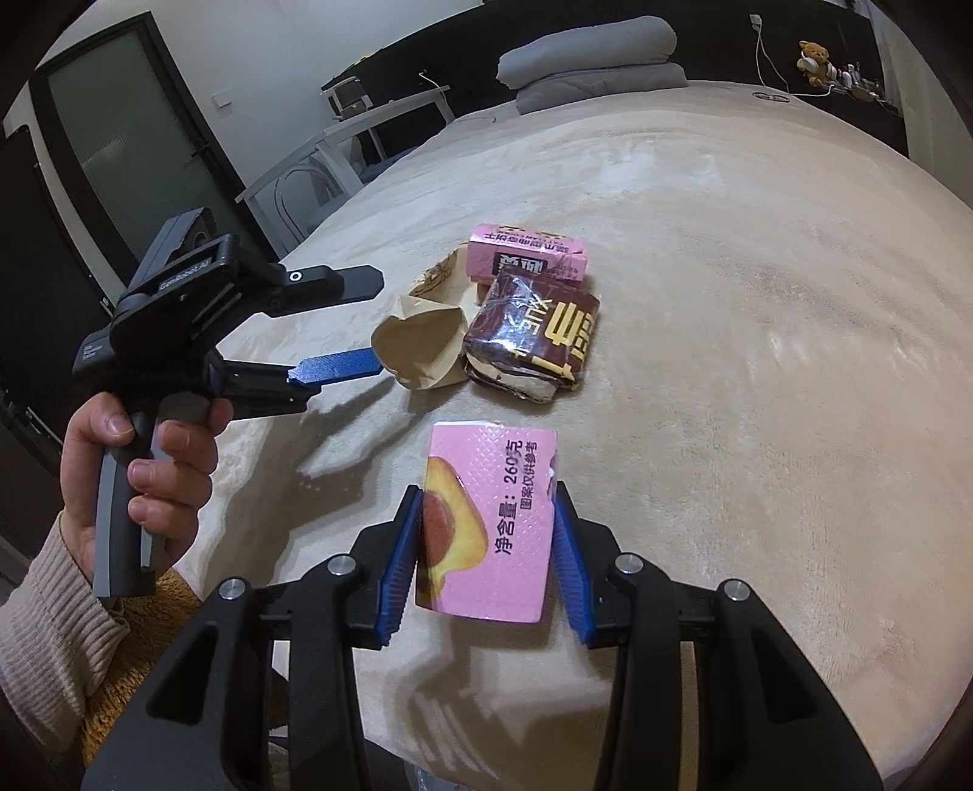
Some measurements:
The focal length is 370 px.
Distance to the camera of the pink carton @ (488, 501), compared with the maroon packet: closer.
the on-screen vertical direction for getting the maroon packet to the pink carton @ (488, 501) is down
